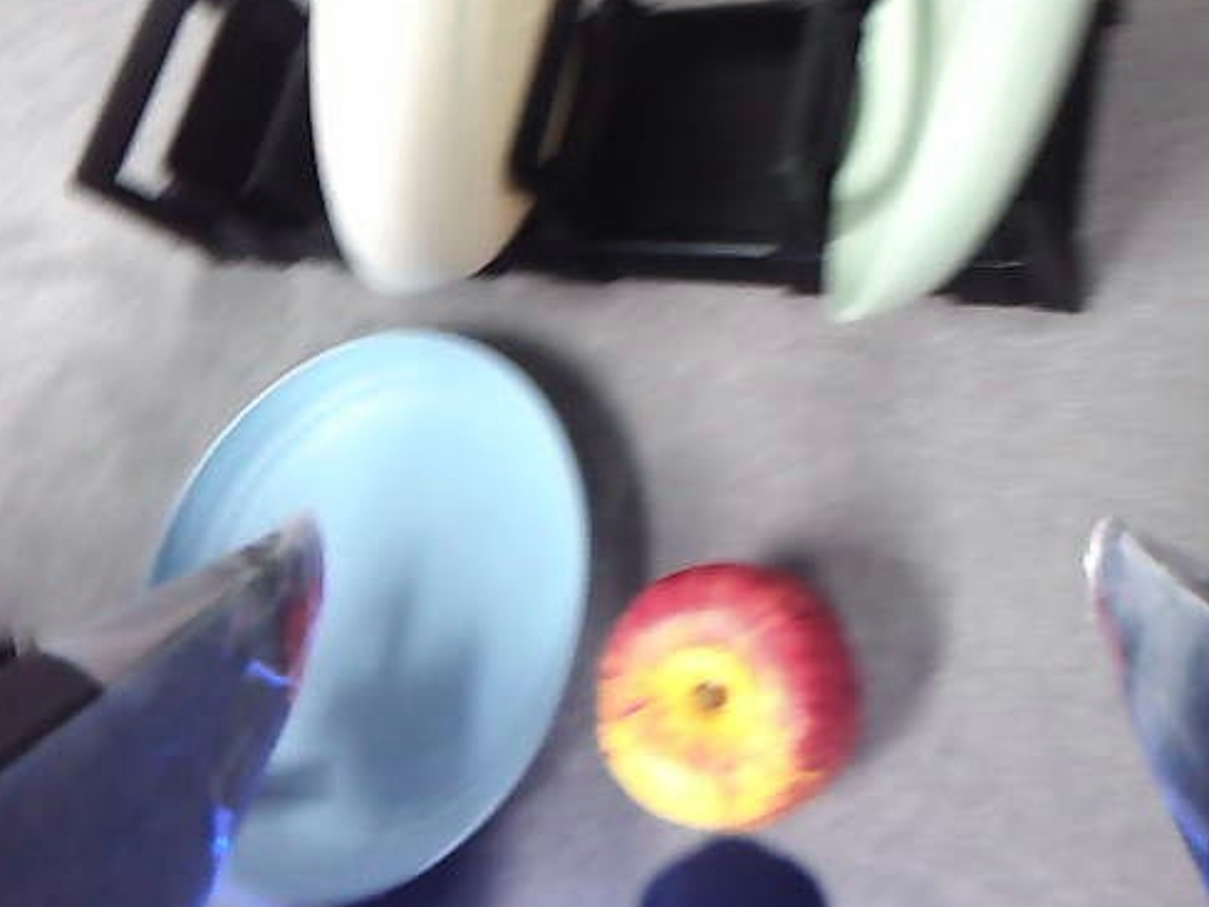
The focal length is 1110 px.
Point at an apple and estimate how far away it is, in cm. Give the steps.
Position in the image: (727, 675)
Opposite edges: (728, 563), (728, 828)
Size in pixels = 828 − 563 = 265 px
True size ≈ 7.1 cm
Depth = focal length × true size / size in pixels = 1110 × 7.1 / 265 = 29.7 cm
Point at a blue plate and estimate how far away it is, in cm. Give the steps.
Position in the image: (429, 462)
Opposite edges: (322, 355), (450, 849)
Size in pixels = √((450 − 322)² + (849 − 355)²) = 510 px
True size ≈ 19.3 cm
Depth = focal length × true size / size in pixels = 1110 × 19.3 / 510 = 42.0 cm
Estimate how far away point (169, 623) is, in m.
0.101
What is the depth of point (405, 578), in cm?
42.0
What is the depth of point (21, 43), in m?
0.684
